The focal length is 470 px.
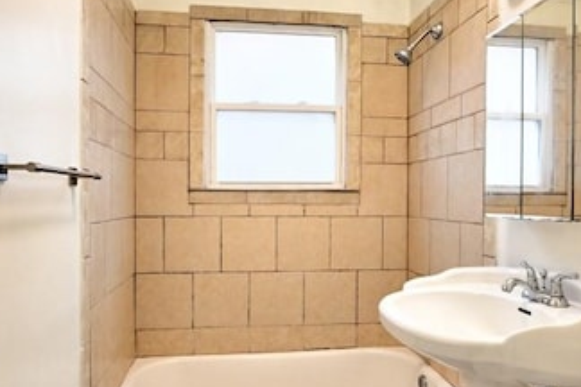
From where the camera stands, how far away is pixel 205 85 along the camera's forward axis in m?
2.48

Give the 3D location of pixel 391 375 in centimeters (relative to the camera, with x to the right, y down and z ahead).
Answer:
(54, 97, 246)

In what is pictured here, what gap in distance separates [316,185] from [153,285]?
1.03 meters

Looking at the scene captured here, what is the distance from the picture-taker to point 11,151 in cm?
109

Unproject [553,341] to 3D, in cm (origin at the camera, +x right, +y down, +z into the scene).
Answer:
(62, 35, 110)

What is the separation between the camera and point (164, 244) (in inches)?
96.5

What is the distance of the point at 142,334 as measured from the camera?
2.42m

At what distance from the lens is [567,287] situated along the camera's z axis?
1.35m

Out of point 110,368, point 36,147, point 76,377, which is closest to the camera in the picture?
point 36,147

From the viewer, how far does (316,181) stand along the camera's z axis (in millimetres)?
2613

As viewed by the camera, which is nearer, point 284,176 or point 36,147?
point 36,147

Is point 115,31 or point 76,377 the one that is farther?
point 115,31

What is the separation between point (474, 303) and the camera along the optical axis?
1534 millimetres

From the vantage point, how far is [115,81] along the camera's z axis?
2.03 metres

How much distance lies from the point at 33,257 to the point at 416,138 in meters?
1.93

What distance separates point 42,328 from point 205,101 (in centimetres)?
152

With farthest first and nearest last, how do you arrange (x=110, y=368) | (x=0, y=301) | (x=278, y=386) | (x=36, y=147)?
(x=278, y=386) → (x=110, y=368) → (x=36, y=147) → (x=0, y=301)

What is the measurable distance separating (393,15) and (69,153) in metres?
1.92

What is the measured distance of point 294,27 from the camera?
2.58 m

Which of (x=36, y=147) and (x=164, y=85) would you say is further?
(x=164, y=85)

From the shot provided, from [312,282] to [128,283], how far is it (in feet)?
3.16

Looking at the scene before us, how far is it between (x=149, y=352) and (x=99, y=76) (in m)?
1.43

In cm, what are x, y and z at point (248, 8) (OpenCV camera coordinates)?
(-23, -98, 249)
